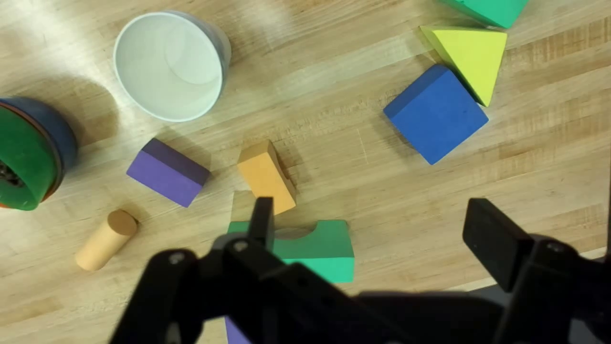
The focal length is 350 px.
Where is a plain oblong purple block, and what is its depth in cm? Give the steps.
Location: (164, 177)
Endpoints: (137, 154), (199, 191)
Apparent span = sqrt((199 - 137)^2 + (191 - 154)^2) = 72 px
Real span ≈ 7.4 cm
Depth = focal length * real span / apparent span = 350 * 7.4 / 72 = 36.0 cm
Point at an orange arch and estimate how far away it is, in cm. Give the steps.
Location: (267, 177)
Endpoints: (250, 146), (283, 212)
Apparent span = sqrt((283 - 250)^2 + (212 - 146)^2) = 74 px
Real span ≈ 8.3 cm
Depth = focal length * real span / apparent span = 350 * 8.3 / 74 = 39.3 cm
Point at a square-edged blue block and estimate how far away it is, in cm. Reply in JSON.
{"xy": [437, 117], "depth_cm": 36.0}
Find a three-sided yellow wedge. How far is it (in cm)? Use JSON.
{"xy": [472, 57], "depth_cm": 33.3}
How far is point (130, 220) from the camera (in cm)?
44.0
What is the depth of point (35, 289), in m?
0.500
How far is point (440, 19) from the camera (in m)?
0.355
